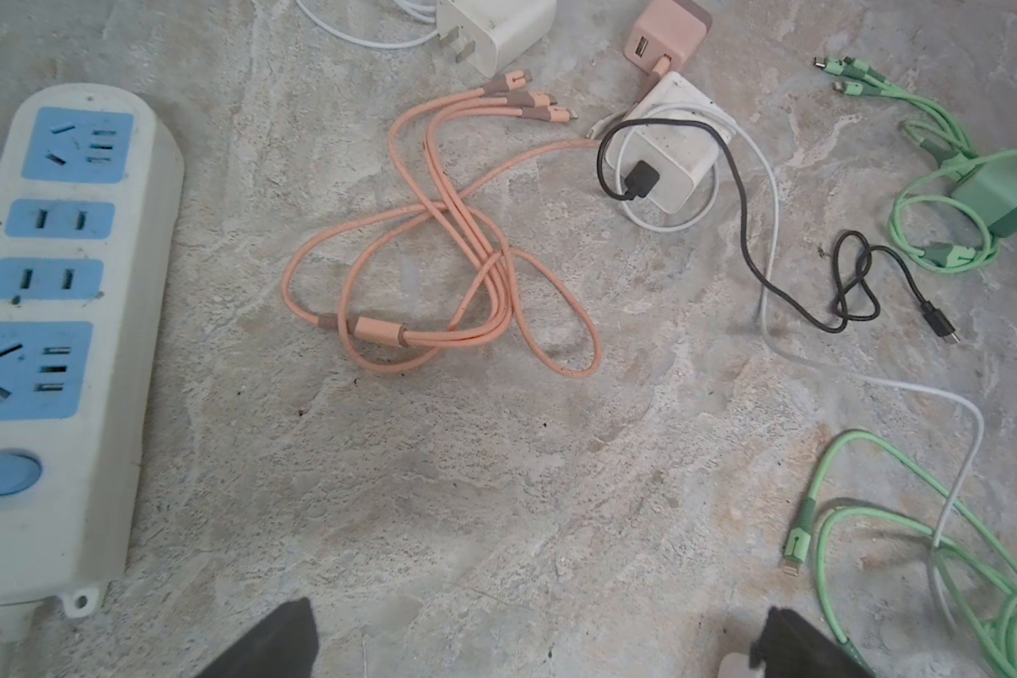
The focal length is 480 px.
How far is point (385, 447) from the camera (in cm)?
21.5
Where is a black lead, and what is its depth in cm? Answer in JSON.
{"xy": [643, 180], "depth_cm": 27.1}
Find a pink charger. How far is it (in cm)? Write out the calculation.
Pixel: (669, 33)
Edges: (639, 15), (693, 55)
Apparent size = √((693 − 639)² + (55 − 15)²) = 67 px
Actual size ≈ 4.2 cm
Distance from the camera = focal length × actual size ÷ apparent size = 480 × 4.2 ÷ 67 = 30.1 cm
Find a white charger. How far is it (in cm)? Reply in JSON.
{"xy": [496, 11], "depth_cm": 27.7}
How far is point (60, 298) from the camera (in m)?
0.179
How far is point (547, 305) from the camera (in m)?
0.255
